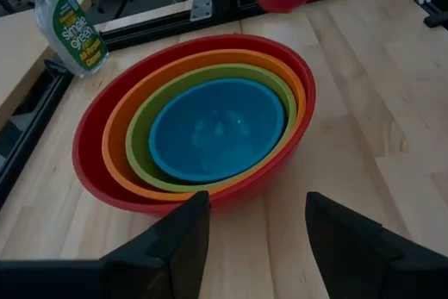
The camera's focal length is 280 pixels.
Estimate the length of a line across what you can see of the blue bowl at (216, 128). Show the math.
Physical size ≈ 15.4 cm
Opposite edges: (151, 151), (282, 107)
Size in pixels = √((282 − 151)² + (151 − 107)²) = 138 px
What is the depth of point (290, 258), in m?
0.281
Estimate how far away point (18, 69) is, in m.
0.630
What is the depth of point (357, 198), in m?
0.307
